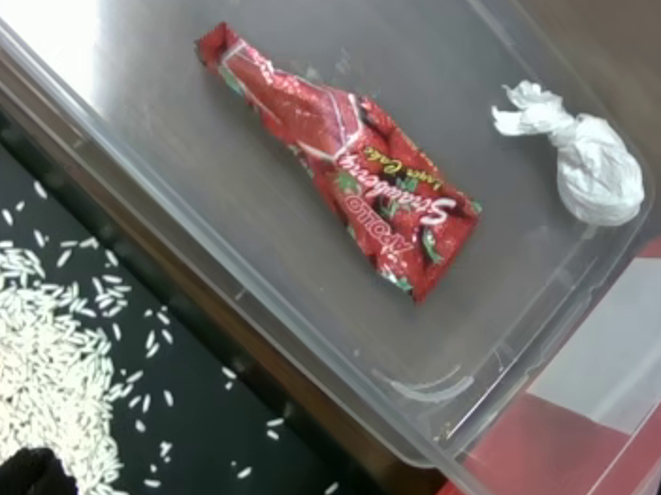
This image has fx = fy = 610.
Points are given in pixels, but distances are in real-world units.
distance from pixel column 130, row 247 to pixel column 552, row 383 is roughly 17.6 centimetres
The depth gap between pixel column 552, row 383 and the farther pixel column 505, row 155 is 3.9 centimetres.
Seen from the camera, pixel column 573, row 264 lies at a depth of 28.8 centimetres.
